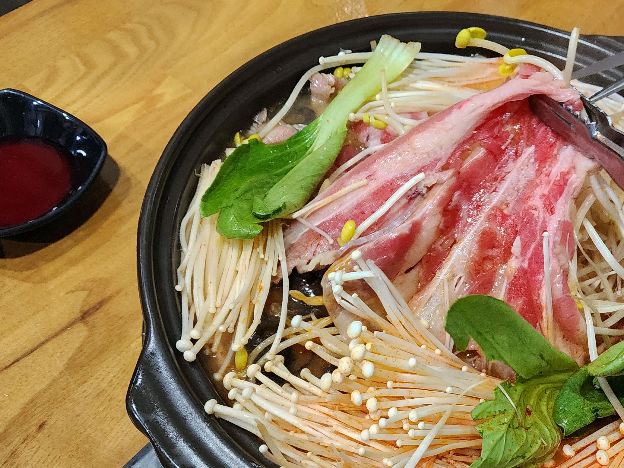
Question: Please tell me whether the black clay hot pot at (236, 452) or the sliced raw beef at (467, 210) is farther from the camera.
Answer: the sliced raw beef

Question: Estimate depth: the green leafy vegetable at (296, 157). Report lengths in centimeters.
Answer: about 44.6 centimeters

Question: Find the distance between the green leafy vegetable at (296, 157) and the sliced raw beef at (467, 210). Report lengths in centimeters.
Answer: about 8.9 centimeters

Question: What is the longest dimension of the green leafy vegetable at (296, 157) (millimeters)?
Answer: about 130 millimeters

